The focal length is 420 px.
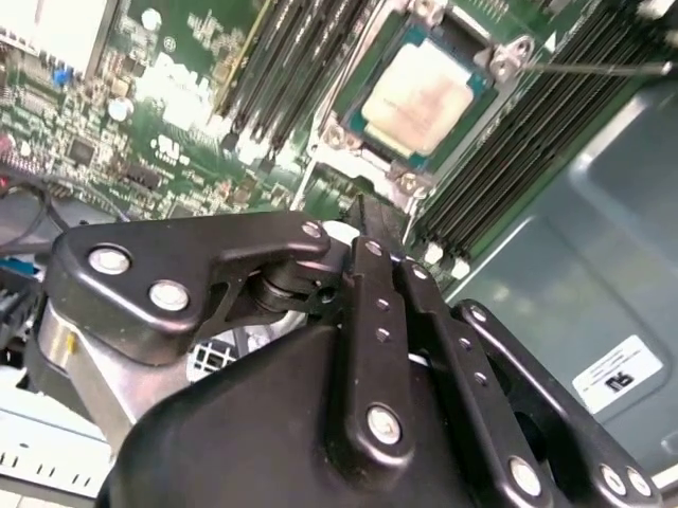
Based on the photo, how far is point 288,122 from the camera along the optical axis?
0.21 meters

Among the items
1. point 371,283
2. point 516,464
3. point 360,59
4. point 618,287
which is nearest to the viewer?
point 516,464

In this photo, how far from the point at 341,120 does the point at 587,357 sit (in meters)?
0.15

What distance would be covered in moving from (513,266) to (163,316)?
206mm

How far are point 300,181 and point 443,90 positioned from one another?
0.09 m

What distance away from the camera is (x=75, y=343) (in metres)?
0.07

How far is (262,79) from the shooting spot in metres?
0.20

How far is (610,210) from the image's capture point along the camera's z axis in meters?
0.19

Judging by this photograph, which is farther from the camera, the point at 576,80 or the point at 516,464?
the point at 576,80

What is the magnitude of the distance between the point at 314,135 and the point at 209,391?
0.17 metres

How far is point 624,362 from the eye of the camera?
15.5 centimetres

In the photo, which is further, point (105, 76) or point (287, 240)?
point (105, 76)

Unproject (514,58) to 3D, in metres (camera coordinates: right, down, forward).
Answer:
(0.082, -0.090, 0.193)

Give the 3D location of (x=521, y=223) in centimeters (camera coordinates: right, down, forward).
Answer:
(10.5, -1.6, 23.8)

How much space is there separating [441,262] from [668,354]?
0.378 feet

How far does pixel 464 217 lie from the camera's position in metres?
0.24

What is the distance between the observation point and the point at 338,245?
12.6 cm

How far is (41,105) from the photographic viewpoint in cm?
20.3

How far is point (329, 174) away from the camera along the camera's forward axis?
227 mm

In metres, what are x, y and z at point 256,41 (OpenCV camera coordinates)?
(-0.036, -0.095, 0.189)

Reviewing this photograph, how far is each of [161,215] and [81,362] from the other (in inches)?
7.20

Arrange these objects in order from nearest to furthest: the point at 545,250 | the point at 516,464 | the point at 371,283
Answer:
the point at 516,464 → the point at 371,283 → the point at 545,250

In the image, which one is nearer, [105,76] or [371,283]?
[371,283]
